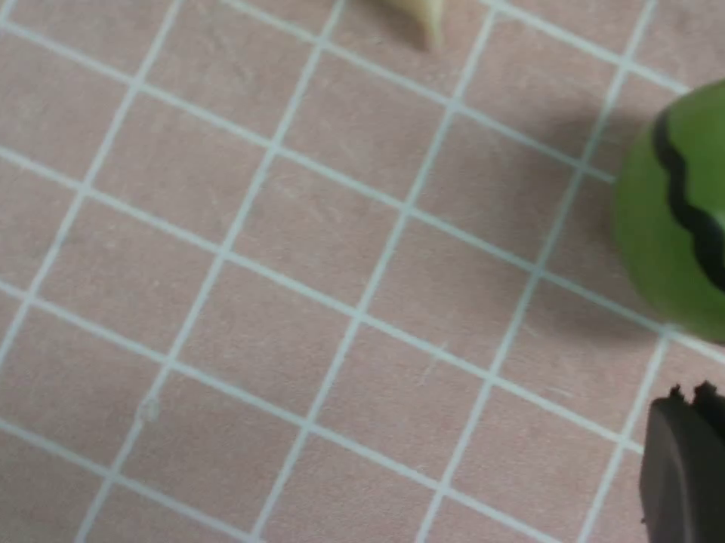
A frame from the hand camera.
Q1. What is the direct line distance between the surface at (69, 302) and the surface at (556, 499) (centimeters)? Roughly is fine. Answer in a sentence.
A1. The direct distance between the surface at (69, 302) and the surface at (556, 499) works out to 18 cm.

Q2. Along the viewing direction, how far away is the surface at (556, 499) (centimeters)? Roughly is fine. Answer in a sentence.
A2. The scene depth at the surface at (556, 499) is 23 cm.

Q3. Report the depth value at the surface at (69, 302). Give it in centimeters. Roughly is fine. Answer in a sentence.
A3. The estimated depth of the surface at (69, 302) from the camera is 24 cm.

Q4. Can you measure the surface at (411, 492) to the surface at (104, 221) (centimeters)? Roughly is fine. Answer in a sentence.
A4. distance from the surface at (411, 492) to the surface at (104, 221) is roughly 14 cm

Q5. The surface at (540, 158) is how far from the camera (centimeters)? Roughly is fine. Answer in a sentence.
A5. The distance between the lens and the surface at (540, 158) is 24 cm.

